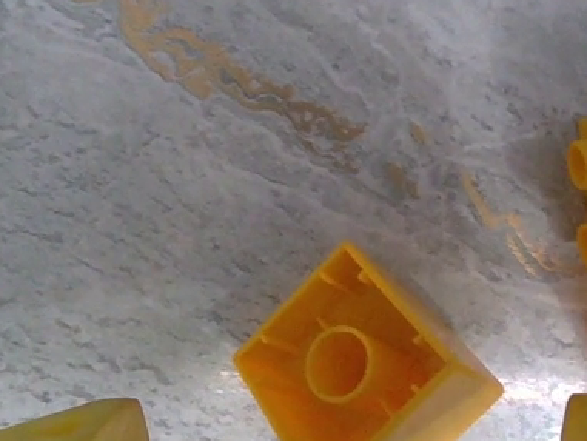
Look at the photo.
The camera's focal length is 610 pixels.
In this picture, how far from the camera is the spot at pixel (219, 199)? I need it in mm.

That's 118 mm.

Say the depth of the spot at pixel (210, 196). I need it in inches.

Its depth is about 5 in.

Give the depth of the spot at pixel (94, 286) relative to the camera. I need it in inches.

The depth is 5 in.

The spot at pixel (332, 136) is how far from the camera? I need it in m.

It's about 0.12 m away.

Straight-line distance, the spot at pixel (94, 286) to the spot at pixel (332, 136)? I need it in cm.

About 5 cm.

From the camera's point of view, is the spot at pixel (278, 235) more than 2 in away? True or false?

True

